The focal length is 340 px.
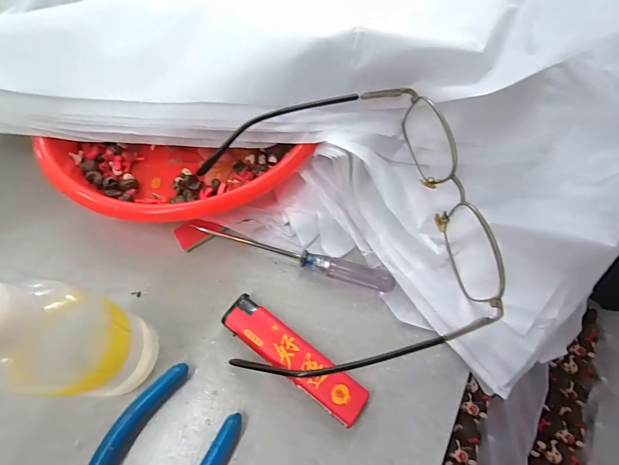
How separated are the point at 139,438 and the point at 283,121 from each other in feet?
0.569

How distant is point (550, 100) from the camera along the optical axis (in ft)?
0.734

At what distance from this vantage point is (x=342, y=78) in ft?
0.628

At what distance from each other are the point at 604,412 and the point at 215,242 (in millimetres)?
435

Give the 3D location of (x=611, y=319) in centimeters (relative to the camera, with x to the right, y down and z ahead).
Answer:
(35.7, 10.2, 39.7)

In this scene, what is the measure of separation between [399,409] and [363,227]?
93mm

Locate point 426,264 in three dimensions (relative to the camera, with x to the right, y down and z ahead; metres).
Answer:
(0.065, 0.018, 0.187)

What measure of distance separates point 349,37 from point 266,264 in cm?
13.5

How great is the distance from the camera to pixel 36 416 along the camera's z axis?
0.155 meters

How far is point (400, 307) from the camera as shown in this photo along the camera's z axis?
0.600 ft

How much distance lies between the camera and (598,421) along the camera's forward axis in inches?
13.69

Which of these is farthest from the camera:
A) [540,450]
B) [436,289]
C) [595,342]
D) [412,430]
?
[595,342]

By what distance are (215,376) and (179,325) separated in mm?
33

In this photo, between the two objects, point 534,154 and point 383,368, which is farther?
point 534,154

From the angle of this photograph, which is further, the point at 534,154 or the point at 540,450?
the point at 540,450

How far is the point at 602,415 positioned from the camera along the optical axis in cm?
35.0

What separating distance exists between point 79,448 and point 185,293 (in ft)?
0.263

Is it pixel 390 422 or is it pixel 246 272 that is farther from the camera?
pixel 246 272

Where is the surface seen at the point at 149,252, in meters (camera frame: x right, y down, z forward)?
(-0.093, 0.012, 0.195)

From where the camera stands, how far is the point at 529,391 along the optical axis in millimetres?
358

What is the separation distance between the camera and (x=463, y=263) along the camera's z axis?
0.191 metres

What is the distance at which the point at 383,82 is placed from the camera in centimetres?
19.7

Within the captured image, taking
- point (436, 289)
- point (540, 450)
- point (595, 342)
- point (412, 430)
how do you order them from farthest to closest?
point (595, 342) → point (540, 450) → point (436, 289) → point (412, 430)
